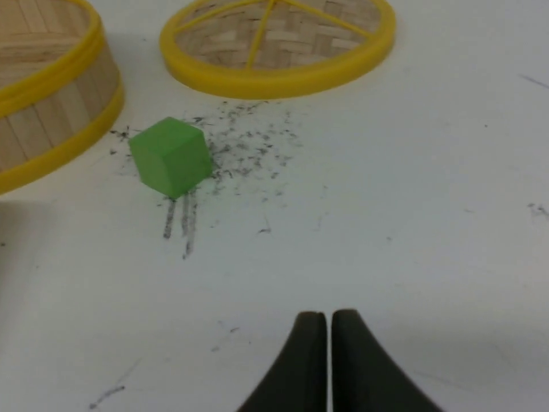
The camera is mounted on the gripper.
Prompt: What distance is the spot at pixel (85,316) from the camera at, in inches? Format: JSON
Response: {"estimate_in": 11}

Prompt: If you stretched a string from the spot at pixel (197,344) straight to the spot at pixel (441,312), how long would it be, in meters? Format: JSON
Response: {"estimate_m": 0.12}

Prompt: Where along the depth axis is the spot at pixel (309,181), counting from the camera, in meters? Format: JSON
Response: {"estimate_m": 0.34}

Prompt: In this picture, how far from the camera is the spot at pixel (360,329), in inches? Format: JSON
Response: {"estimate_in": 4}

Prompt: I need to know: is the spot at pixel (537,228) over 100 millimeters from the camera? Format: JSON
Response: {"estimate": true}

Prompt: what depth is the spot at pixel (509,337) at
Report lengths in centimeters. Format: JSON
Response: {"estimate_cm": 24}

